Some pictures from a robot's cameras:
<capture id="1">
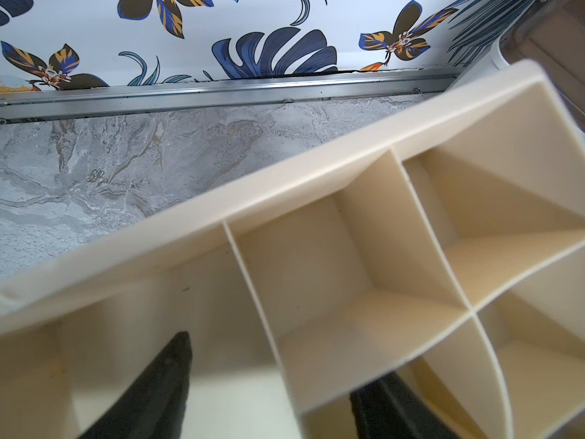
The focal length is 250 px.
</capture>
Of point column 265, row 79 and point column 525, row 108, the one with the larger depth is point column 265, row 79.
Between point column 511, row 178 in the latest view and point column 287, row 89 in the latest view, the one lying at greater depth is point column 287, row 89 in the latest view.
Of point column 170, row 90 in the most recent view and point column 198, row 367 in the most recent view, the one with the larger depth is point column 170, row 90 in the most recent view.
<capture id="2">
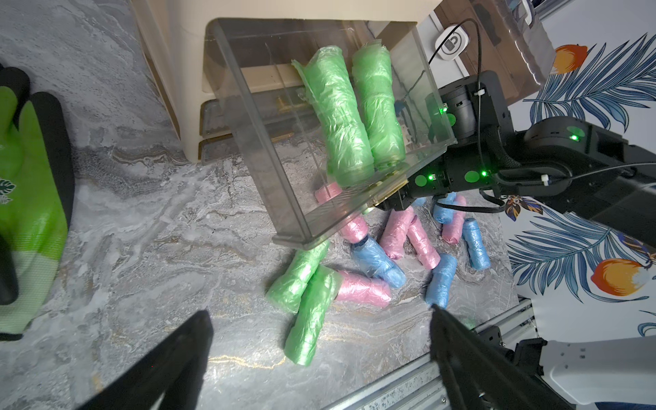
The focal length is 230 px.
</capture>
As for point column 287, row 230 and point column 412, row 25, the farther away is point column 412, row 25.
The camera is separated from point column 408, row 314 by 43.2 cm.
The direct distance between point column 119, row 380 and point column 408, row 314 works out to 45.9 cm.
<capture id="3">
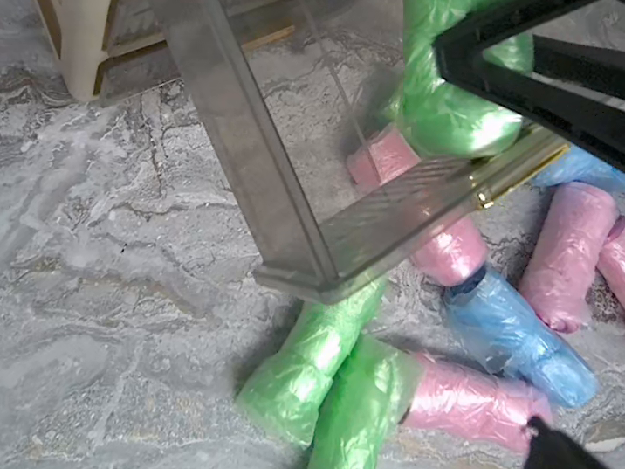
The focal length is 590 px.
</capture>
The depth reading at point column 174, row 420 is 35.3 cm.
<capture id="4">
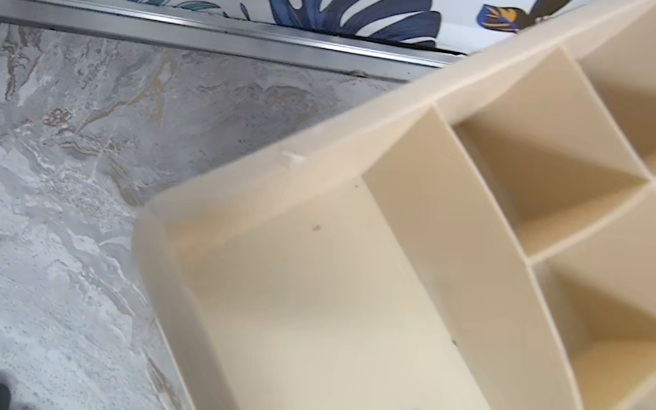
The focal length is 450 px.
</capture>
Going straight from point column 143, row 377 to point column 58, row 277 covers 10.1 cm.
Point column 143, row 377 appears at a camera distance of 33.7 cm.
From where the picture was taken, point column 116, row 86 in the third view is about 33.8 cm away.
